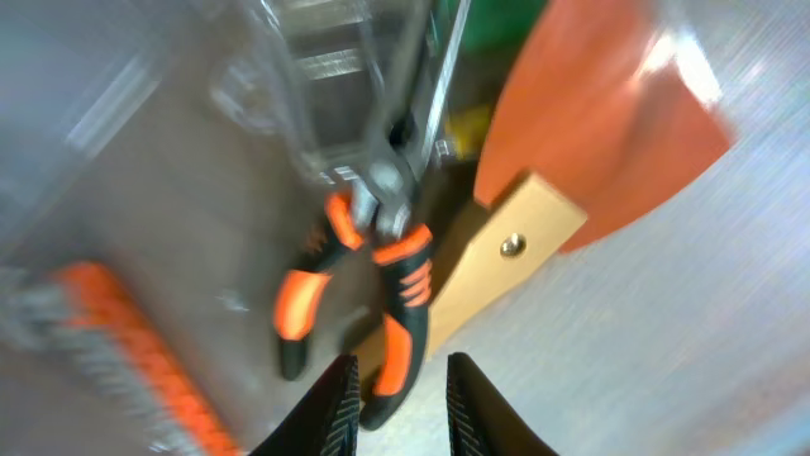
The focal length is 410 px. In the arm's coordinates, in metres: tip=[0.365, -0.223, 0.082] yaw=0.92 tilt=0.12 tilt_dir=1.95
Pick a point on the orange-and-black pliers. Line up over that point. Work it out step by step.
Orange-and-black pliers: at (403, 257)
Spot straight below the gripper: (395, 285)
Error right in the picture ≈ 0.003 m
Error up in the picture ≈ 0.010 m
Picture right, in the arm's axes = (cos(yaw), sin(yaw)) = (cos(0.92), sin(0.92)) = (0.606, 0.796)
Picture up, in the arm's axes = (-sin(yaw), cos(yaw)) = (-0.796, 0.606)
Move = error right · picture right + error up · picture up = 0.003 · (0.606, 0.796) + 0.010 · (-0.796, 0.606) = (-0.006, 0.008) m
New position = tip + move = (0.365, -0.223) + (-0.006, 0.008) = (0.359, -0.215) m
Distance to move = √((-0.006)² + 0.008²) = 0.010 m
Lined up already (within 0.02 m)? 0.010 < 0.02, so yes
